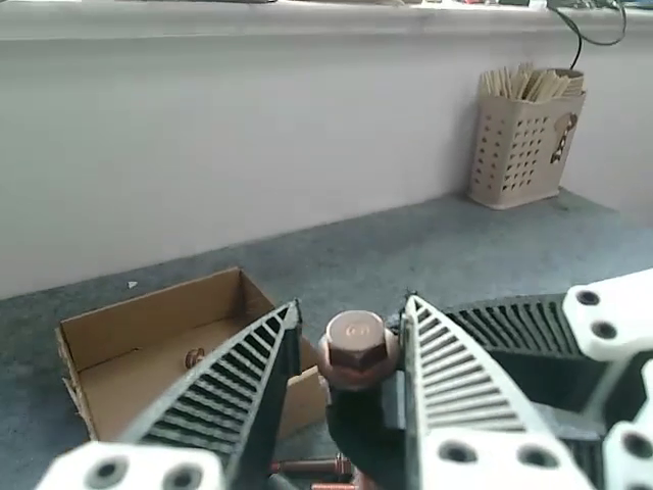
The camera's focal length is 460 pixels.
Input: Guess how far the perforated beige holder at <526, 139> is from the lens. I need it in m.
Output: 0.624 meters.
Input: what's the gap in depth from the copper bolt at <357, 346> to the cardboard box at <153, 338>
I need it in m.
Output: 0.291 meters.
Input: Depth reading at the black sleeve at <363, 414>, in m?
Output: 0.116 meters.
Input: Camera-wise, the spot at <546, 369> or the spot at <538, 187>, which is closer?
Output: The spot at <546, 369>.
Input: How far away from the viewer does the spot at <640, 390> sit, in m?
Output: 0.103 meters.
Input: Is the spot at <24, 298> nearer the camera than the spot at <589, 304> is? (yes/no)
Output: No.
Input: I'm checking: the spot at <43, 238> further than 0.61 meters from the camera? (yes/no)
Output: No.
